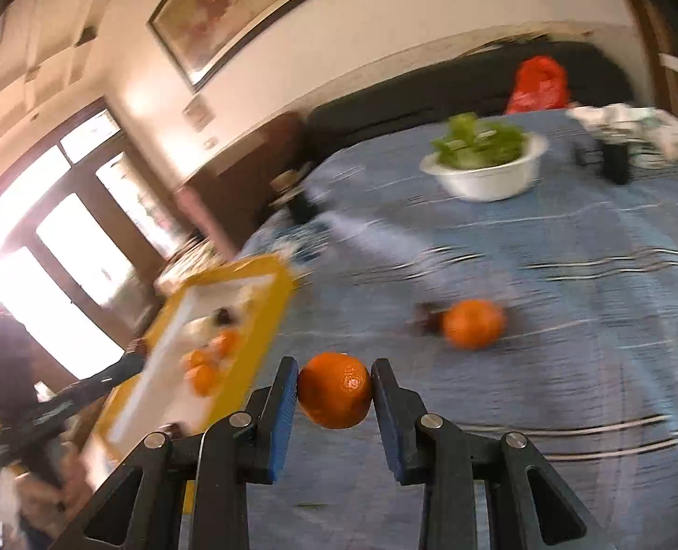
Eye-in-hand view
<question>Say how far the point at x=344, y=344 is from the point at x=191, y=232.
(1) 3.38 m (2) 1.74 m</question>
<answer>(1) 3.38 m</answer>
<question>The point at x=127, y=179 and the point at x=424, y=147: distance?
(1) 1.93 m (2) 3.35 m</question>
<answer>(2) 3.35 m</answer>
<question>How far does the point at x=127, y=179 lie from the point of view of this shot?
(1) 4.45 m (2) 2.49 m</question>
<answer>(2) 2.49 m</answer>
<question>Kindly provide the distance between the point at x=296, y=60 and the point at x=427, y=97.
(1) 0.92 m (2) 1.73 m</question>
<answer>(1) 0.92 m</answer>
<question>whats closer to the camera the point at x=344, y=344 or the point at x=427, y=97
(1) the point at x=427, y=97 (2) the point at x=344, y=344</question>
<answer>(2) the point at x=344, y=344</answer>
